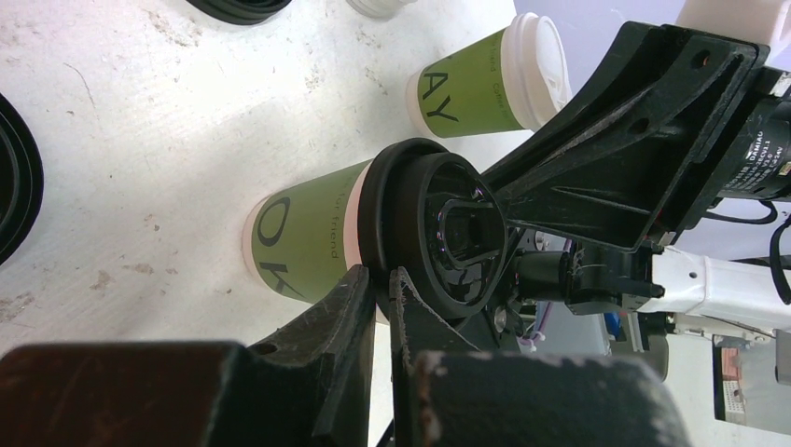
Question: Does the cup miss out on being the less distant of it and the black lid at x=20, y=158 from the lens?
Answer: Yes

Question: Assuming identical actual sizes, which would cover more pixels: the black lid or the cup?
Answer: The black lid

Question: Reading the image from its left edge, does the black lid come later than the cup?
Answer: No

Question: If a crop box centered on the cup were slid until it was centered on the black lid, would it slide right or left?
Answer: Left

